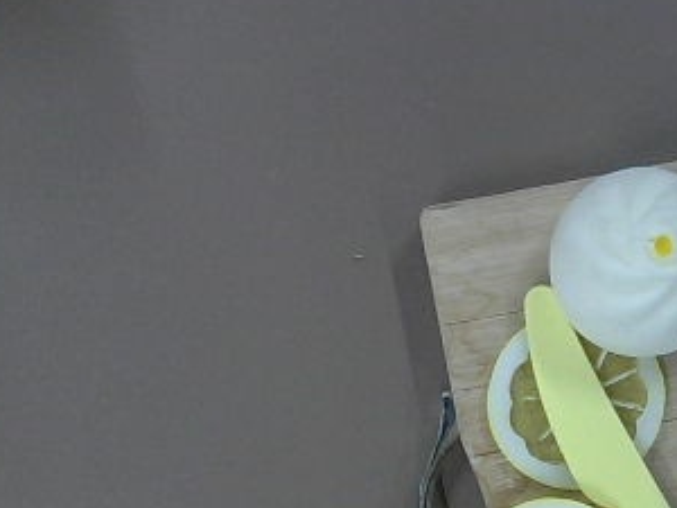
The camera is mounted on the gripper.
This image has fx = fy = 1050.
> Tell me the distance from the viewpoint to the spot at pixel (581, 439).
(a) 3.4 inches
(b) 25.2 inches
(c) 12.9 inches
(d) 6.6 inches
(c)
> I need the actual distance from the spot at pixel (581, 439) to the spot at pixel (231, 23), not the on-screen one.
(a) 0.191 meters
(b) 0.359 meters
(a)
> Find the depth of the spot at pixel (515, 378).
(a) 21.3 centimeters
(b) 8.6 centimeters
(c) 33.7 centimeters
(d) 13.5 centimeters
(c)
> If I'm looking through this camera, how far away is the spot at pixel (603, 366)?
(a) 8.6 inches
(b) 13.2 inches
(b)
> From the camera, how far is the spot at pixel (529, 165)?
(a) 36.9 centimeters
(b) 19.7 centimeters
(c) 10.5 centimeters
(a)
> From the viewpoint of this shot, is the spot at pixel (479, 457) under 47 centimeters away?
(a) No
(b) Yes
(b)
